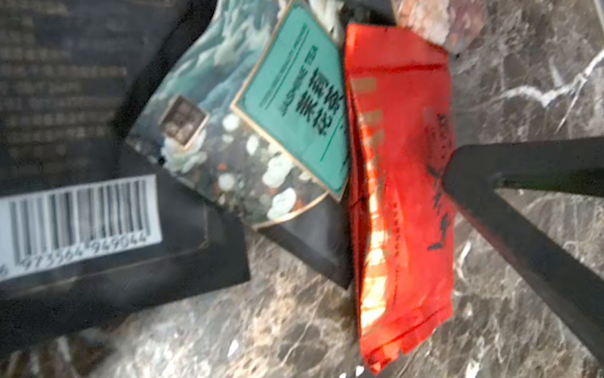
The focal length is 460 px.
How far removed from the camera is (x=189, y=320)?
0.129 metres

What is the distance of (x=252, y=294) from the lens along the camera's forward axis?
14.0cm

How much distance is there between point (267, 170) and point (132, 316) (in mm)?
48

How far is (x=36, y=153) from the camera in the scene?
3.99 inches

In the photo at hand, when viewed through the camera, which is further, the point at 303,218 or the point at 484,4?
the point at 484,4

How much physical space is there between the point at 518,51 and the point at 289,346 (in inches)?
6.61

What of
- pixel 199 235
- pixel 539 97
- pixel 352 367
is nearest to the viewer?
pixel 199 235

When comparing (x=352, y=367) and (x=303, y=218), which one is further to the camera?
(x=352, y=367)

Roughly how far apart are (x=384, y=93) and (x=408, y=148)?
0.019 meters

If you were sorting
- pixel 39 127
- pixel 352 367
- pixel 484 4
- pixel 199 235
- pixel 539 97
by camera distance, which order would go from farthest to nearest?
pixel 539 97
pixel 484 4
pixel 352 367
pixel 199 235
pixel 39 127

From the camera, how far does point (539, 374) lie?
0.819ft

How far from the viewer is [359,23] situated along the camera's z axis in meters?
0.144

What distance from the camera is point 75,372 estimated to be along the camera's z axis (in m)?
0.114

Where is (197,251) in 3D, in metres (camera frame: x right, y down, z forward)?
(-0.027, 0.015, 0.124)

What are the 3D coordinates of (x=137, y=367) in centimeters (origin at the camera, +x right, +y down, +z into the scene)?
(-4.1, 4.1, 12.2)

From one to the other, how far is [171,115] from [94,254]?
3.4 centimetres

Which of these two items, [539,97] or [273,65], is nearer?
[273,65]

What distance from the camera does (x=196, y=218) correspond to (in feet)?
0.406

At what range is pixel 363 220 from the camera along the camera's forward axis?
0.149 meters

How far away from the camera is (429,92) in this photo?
158 millimetres

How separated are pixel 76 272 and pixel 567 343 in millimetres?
270

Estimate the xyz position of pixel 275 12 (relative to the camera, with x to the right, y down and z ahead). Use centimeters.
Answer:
(-0.7, -4.6, 12.7)

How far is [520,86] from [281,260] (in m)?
0.151
